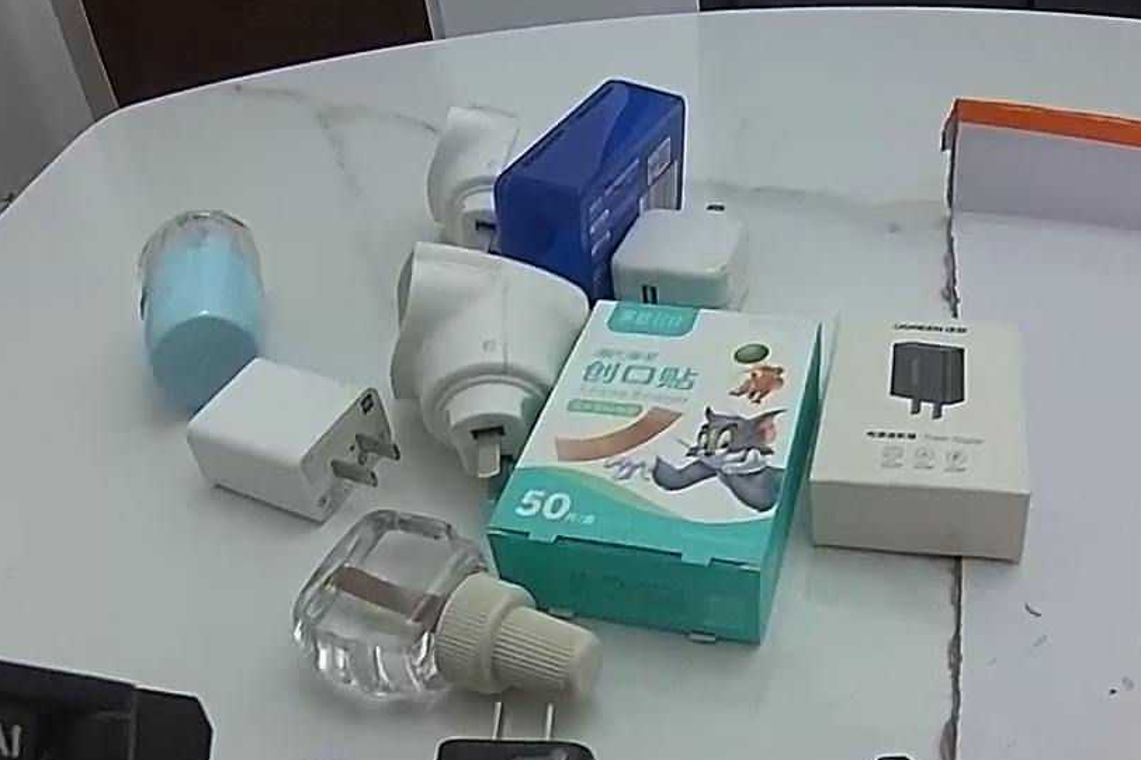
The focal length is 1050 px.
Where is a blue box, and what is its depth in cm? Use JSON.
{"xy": [606, 163], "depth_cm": 32.9}
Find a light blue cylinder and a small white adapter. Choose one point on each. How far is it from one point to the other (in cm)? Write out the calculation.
Light blue cylinder: at (200, 264), depth ≈ 34.1 cm
Small white adapter: at (287, 436), depth ≈ 29.6 cm
Offset in the image plane ≈ 8.2 cm
Depth offset = 34.1 - 29.6 = 4.5 cm
Total distance = √(offset in the image plane² + depth offset²) = √(8.2² + 4.5²) = 9.4 cm
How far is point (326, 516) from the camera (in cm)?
30.5
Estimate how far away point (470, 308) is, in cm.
29.3
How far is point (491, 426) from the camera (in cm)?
28.6
